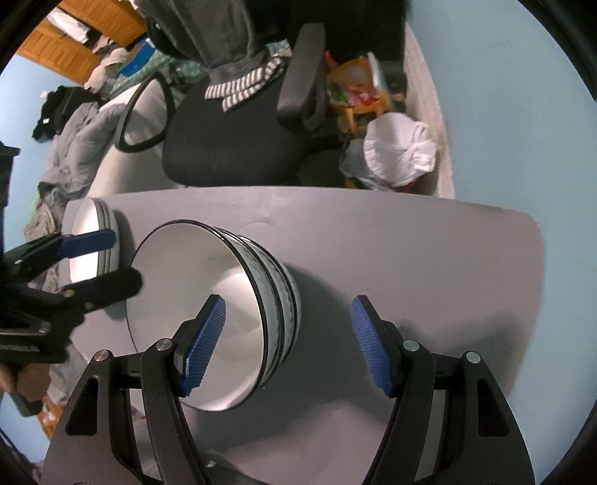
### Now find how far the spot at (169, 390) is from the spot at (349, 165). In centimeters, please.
66.6

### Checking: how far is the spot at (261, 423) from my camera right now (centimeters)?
19.6

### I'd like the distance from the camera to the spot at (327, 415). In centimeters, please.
17.6

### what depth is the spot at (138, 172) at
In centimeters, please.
86.0

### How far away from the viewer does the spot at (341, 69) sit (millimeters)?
556

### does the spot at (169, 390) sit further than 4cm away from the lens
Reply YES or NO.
YES

